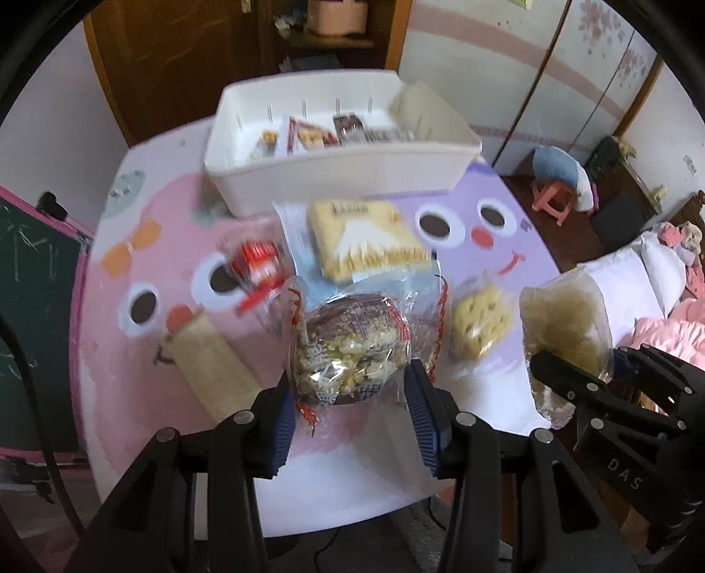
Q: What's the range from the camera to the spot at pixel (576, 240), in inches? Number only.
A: 50.3
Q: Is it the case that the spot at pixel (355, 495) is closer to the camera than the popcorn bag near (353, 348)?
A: no
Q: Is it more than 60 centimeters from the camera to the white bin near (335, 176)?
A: no
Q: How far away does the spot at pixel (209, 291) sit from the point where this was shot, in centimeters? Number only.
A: 25.7
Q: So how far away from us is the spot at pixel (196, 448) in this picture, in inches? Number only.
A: 2.4
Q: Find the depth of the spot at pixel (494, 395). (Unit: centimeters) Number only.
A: 23.5
